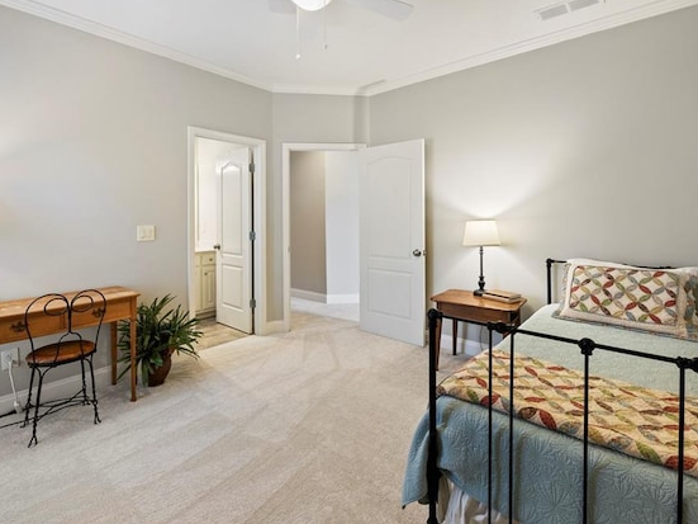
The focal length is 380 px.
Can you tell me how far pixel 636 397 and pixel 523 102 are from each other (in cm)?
282

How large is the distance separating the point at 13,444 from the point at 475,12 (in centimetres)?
419

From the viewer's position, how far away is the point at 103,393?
293 cm

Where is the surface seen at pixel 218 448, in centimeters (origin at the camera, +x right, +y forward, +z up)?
(-77, 221, -109)

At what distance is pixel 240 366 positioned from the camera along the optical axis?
137 inches

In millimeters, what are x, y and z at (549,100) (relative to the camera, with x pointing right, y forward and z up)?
(1723, 3257, 1383)

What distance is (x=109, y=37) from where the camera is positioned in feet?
9.91

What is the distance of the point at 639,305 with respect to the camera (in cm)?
236

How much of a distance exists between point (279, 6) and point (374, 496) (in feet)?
9.64

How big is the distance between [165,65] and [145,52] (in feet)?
0.59

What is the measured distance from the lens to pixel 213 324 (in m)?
4.93

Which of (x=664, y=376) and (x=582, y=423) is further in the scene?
(x=664, y=376)

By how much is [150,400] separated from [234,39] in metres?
3.00

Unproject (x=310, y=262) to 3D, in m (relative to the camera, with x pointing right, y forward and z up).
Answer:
(-0.67, 6.70, 0.00)

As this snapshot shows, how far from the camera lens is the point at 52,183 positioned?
9.08 feet

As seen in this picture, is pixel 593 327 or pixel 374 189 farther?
pixel 374 189

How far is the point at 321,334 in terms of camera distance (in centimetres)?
452

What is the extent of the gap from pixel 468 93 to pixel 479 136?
453mm

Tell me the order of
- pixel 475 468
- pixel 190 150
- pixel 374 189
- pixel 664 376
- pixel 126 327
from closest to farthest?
pixel 475 468, pixel 664 376, pixel 126 327, pixel 190 150, pixel 374 189

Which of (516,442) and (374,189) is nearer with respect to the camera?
(516,442)

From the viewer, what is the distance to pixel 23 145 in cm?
263

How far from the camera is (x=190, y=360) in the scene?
360 cm

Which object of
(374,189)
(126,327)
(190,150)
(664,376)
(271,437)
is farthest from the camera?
(374,189)
